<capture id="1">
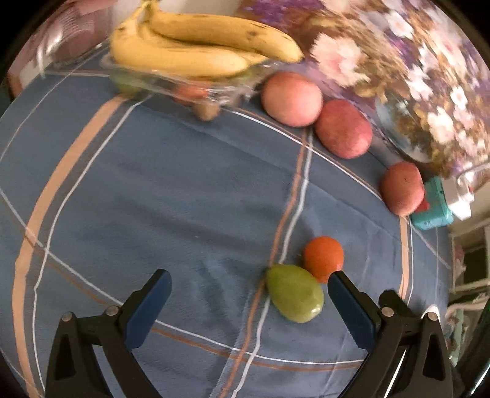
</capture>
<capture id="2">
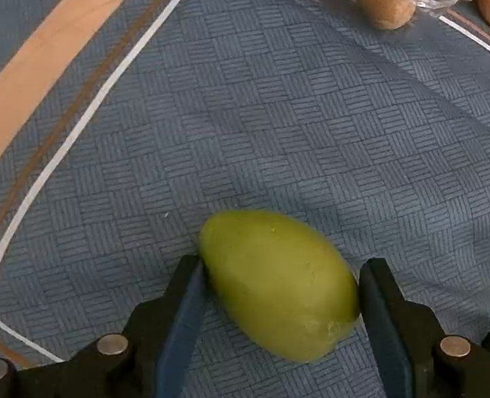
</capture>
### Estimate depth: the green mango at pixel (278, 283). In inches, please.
4.1 inches.

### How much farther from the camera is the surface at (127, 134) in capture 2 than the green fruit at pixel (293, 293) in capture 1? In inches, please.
1.0 inches.

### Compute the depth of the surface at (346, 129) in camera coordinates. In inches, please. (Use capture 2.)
6.2 inches.

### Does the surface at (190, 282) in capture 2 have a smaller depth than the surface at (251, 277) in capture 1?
Yep.

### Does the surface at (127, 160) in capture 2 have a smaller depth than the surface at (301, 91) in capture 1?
Yep.

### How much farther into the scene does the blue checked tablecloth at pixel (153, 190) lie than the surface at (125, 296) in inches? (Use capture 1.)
1.2 inches.

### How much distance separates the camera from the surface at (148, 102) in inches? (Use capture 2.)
5.8 inches.

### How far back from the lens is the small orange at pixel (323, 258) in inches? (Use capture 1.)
5.3 inches.

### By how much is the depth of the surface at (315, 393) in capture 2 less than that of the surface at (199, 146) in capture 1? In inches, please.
1.2 inches.

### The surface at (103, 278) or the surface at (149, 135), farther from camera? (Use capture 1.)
The surface at (149, 135).

